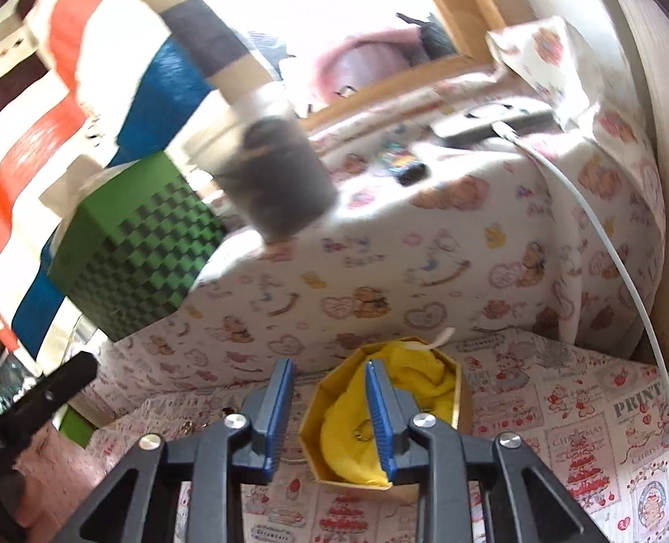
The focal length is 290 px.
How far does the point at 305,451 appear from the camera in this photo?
0.175 m

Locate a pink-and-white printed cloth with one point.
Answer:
[569,446]

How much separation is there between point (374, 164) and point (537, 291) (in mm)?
176

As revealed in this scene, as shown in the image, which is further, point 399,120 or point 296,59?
point 296,59

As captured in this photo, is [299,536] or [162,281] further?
[162,281]

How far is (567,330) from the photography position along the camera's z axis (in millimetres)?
175

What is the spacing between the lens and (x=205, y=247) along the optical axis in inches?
11.18

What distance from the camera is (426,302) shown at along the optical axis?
0.214 m

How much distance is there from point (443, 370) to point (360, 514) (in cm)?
12.0

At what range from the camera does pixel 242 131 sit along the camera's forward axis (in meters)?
0.167

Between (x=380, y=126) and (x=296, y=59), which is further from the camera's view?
(x=296, y=59)

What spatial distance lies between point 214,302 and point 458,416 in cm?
21.4

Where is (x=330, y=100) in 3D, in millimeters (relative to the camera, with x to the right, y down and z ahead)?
(-4, -215, 320)

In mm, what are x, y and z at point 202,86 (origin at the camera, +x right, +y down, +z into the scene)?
(-103, -150, 179)

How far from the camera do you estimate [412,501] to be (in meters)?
0.138

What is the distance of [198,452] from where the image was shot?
58 millimetres

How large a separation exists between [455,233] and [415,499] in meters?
0.174

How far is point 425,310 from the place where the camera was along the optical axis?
221mm
